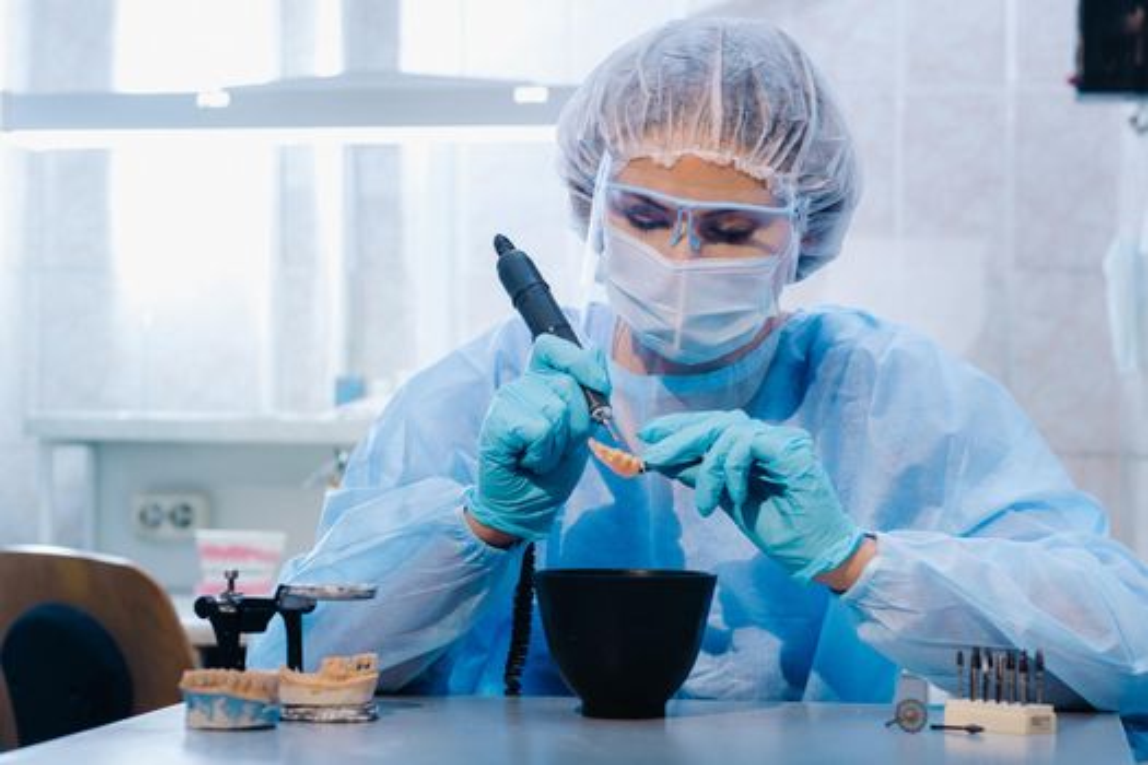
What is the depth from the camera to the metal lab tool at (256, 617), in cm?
116.0
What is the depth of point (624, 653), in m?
1.158
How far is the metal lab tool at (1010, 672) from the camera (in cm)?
115.4
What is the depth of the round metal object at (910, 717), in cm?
112.3
